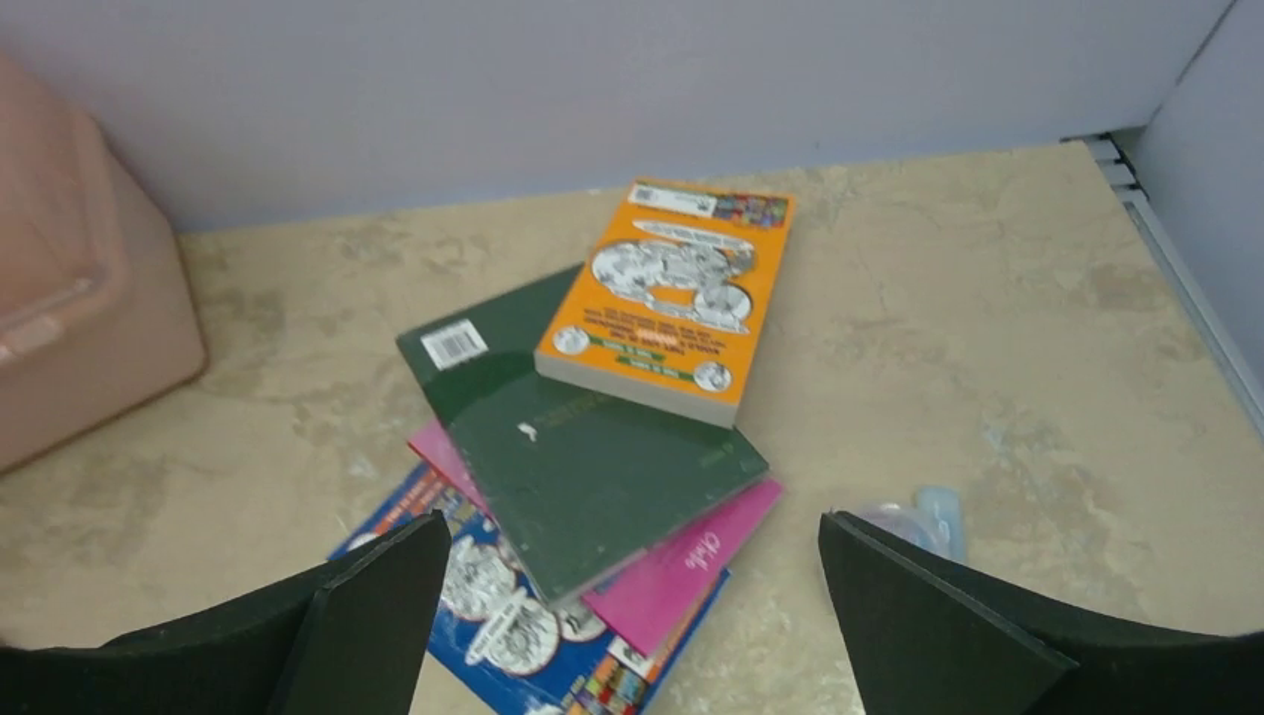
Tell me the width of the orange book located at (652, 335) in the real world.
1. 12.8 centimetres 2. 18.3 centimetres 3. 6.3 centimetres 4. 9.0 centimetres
1
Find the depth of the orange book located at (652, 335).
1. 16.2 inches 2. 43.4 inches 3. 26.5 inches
1
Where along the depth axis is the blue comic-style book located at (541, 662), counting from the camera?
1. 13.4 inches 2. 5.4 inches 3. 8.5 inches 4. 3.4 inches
1
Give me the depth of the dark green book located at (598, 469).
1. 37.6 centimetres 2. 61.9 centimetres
1
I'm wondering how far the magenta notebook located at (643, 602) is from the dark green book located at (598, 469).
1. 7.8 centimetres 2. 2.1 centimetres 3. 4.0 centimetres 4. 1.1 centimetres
1
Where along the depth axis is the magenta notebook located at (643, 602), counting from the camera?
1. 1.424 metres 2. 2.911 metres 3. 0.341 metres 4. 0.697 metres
3
